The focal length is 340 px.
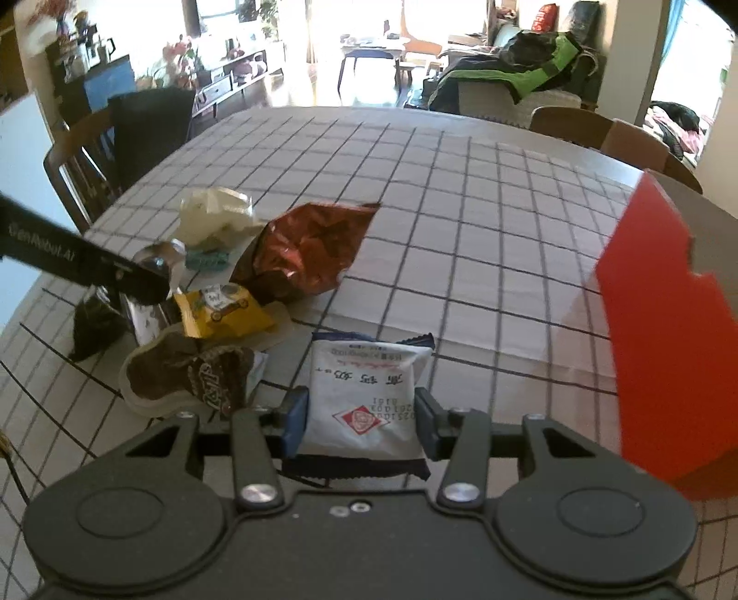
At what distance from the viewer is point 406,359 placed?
0.137m

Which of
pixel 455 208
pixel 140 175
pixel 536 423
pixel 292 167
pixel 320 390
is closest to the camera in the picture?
pixel 536 423

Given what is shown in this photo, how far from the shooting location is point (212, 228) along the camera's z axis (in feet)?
0.800

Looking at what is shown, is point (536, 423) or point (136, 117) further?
point (136, 117)

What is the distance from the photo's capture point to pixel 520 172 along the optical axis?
35.3cm

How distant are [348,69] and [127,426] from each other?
3876 millimetres

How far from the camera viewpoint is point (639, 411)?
148 millimetres

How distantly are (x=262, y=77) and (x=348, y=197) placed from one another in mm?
3925

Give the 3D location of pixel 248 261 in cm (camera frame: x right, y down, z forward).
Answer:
(-6.7, -3.0, 19.1)

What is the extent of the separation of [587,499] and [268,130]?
1.688ft

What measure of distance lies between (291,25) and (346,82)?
138.6 cm

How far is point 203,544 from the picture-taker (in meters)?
0.040

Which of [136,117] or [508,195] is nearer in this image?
[508,195]

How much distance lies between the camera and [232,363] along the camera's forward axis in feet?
0.533

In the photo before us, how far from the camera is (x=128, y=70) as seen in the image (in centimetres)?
135.1

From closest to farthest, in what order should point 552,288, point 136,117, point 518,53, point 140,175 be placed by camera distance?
point 552,288
point 136,117
point 140,175
point 518,53

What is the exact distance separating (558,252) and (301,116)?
0.416 metres

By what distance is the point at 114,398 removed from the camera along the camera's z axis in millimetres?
185

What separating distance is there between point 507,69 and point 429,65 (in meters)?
2.538

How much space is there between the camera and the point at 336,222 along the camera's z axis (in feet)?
0.681

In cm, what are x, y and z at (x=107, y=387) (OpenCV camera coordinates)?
(-18.2, 5.2, 18.9)

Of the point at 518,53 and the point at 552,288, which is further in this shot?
the point at 518,53

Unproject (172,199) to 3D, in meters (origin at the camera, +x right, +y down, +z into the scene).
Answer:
(-0.215, -0.128, 0.327)
